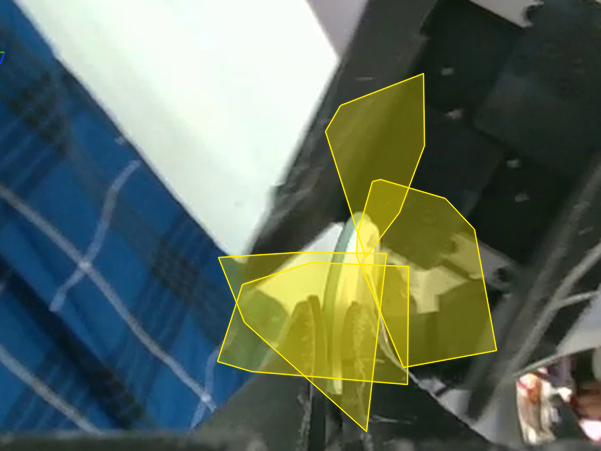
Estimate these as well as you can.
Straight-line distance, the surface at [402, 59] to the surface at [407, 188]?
~1.9 inches
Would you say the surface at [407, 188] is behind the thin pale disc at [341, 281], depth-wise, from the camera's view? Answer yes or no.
Yes
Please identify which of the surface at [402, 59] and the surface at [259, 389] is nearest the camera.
The surface at [259, 389]
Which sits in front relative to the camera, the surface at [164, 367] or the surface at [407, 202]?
The surface at [407, 202]
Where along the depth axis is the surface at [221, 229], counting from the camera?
~19.8 inches
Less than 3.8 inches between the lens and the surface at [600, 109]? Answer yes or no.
No
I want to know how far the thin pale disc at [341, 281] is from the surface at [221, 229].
~14.4 inches
